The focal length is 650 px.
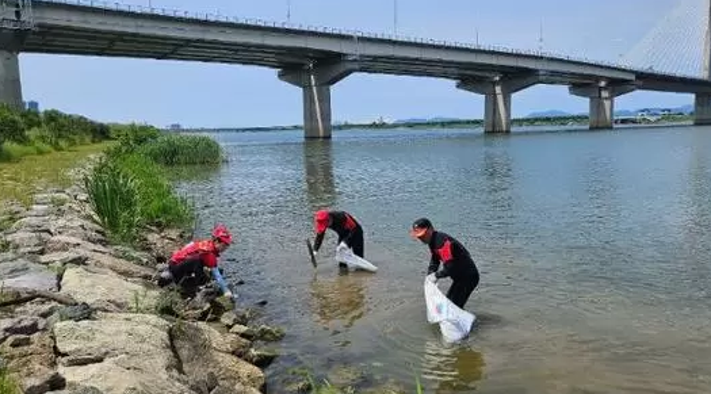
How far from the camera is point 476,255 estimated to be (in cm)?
1362

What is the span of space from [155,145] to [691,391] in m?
40.0

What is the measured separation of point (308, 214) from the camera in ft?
70.5

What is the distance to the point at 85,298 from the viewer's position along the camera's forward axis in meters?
7.45

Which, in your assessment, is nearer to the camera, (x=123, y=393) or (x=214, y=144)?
(x=123, y=393)

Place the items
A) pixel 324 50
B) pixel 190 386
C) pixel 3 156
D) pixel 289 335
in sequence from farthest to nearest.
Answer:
1. pixel 324 50
2. pixel 3 156
3. pixel 289 335
4. pixel 190 386

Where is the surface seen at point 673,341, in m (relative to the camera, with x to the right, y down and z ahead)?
(3.93, 1.79, 7.95)

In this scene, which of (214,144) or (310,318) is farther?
(214,144)

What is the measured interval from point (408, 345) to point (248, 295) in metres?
4.01

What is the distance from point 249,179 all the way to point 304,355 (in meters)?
28.2

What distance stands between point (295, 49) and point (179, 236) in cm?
6171

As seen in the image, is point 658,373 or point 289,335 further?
point 289,335

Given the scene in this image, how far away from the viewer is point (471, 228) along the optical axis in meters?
17.2

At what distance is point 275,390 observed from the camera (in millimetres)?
7001

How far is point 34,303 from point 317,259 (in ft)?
25.0

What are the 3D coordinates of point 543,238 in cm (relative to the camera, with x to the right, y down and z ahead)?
(445, 99, 1532)

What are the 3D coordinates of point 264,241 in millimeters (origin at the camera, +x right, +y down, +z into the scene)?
(-2318, 1144, 16728)

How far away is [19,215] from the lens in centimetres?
1251

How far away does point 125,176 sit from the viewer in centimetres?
1759

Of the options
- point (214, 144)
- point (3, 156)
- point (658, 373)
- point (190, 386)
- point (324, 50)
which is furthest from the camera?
point (324, 50)

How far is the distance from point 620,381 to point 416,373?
218cm

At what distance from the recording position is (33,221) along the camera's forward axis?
11828 millimetres

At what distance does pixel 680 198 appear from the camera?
21.9 metres
